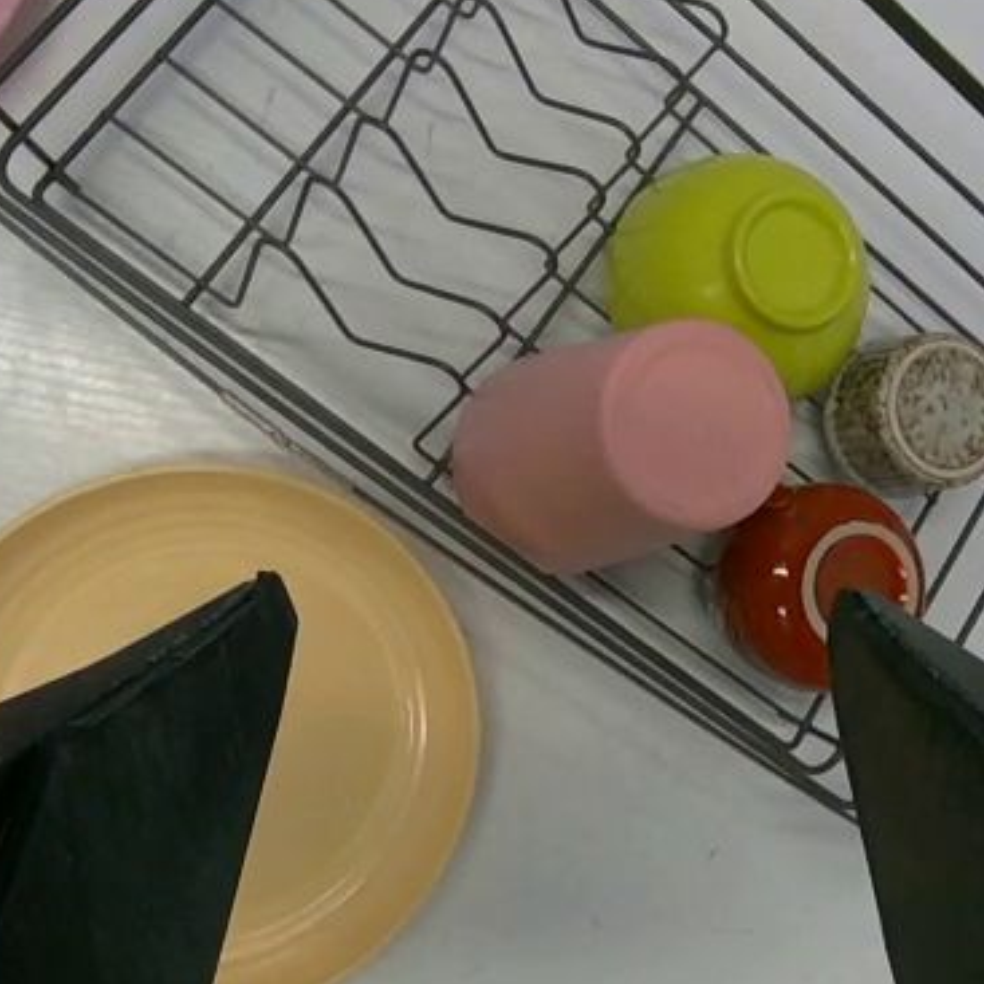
Q1. Does the width of the salmon-pink tumbler fall short of 5cm?
A1. no

Q2. Moving the rack located at (339,140) so it sits at the salmon-pink tumbler: farther from the camera, or closer to the camera?
A2. closer

Q3. For a robot that picked up the red mug, which way would it carry it to reach the salmon-pink tumbler, left or right in the frame?
A3. left

